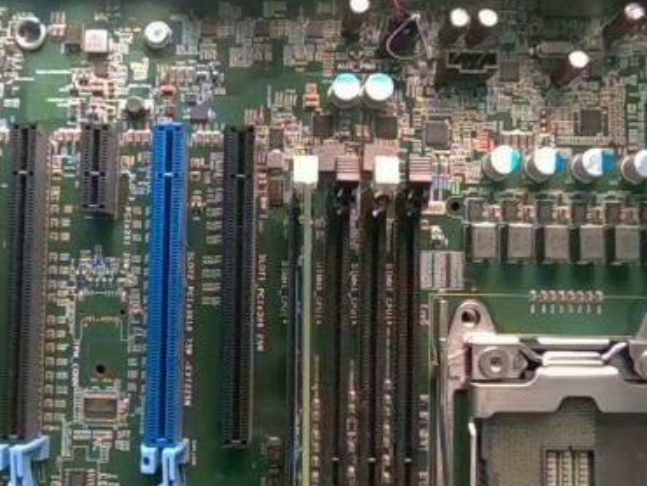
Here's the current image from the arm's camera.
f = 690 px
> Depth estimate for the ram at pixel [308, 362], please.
approx. 19.6 centimeters
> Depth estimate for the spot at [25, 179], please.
approx. 19.3 centimeters
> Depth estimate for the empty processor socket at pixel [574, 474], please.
approx. 20.1 centimeters
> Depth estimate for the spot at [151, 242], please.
approx. 19.3 centimeters
